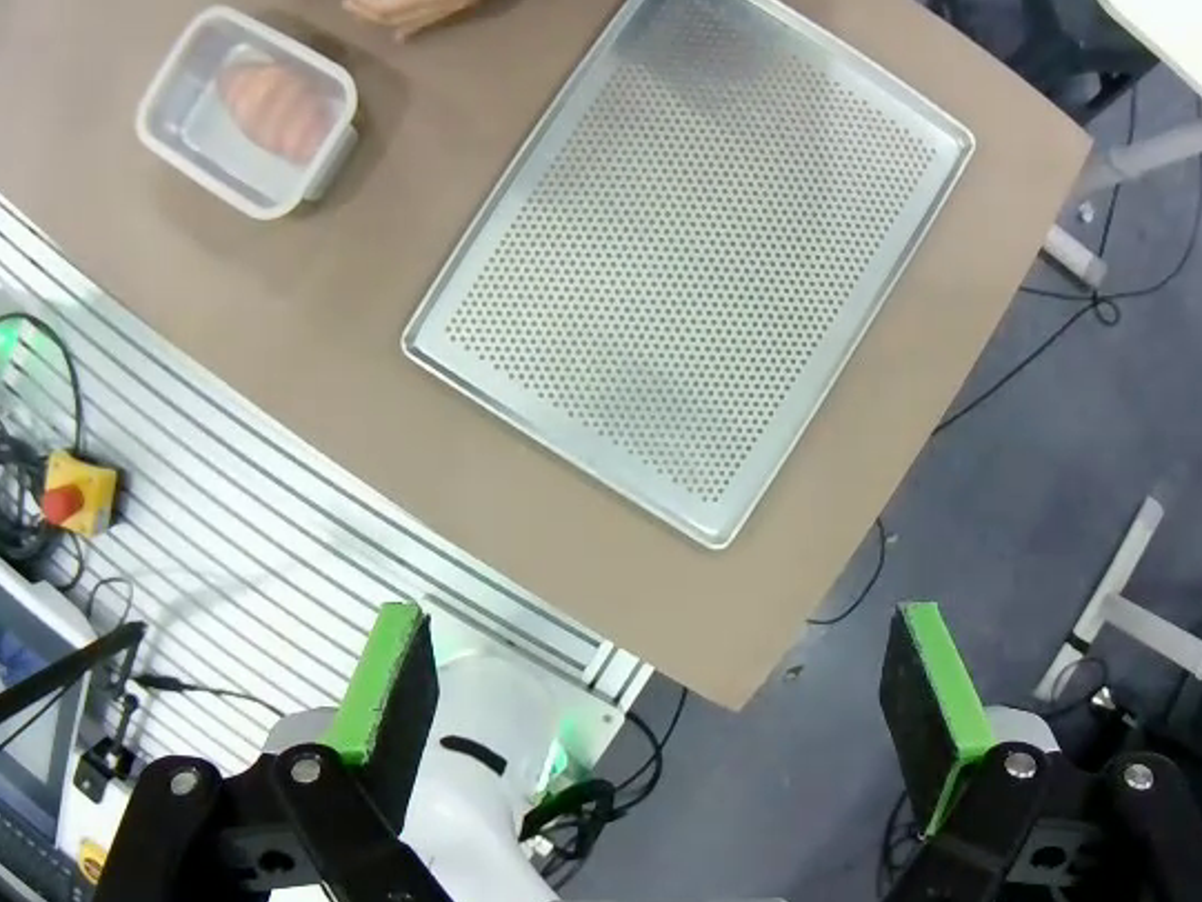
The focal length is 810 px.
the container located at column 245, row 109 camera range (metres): 0.565
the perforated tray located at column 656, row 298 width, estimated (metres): 0.307
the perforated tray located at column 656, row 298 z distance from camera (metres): 0.626
